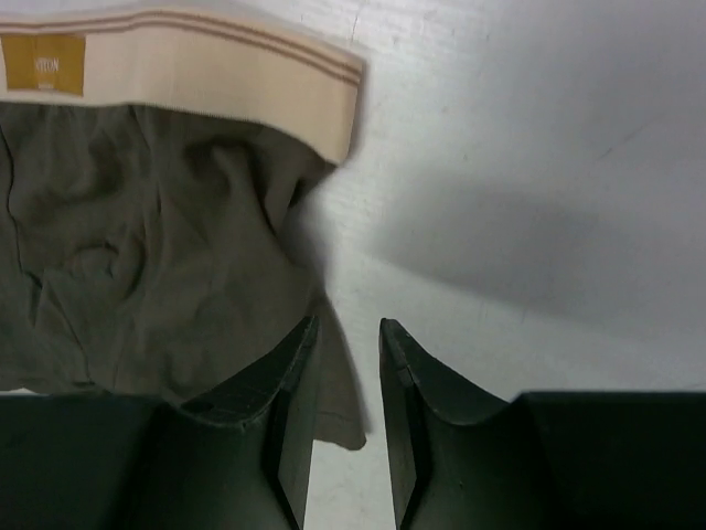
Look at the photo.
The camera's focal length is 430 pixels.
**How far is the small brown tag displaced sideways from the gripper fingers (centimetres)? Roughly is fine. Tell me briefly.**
Looks like 14 centimetres to the left.

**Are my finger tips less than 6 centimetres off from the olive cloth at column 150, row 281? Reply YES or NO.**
NO.

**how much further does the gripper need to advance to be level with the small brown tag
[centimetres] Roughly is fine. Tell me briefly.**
12 centimetres or so.

